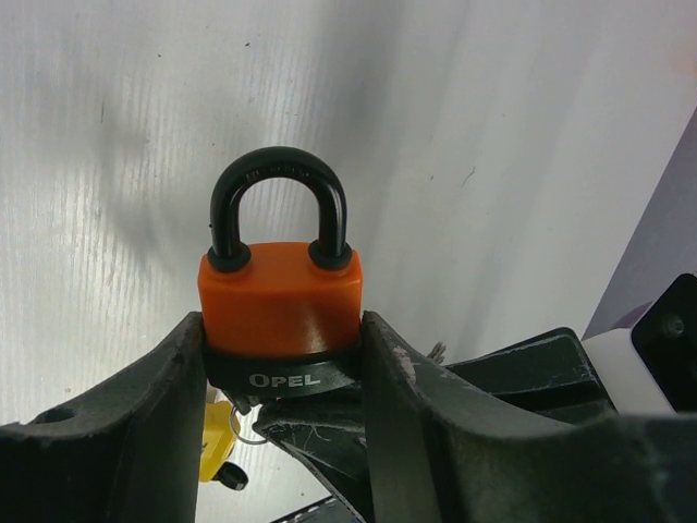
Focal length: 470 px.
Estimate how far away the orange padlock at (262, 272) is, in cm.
11.6
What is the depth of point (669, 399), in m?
0.169
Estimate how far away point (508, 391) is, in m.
0.172
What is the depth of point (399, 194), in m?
0.312
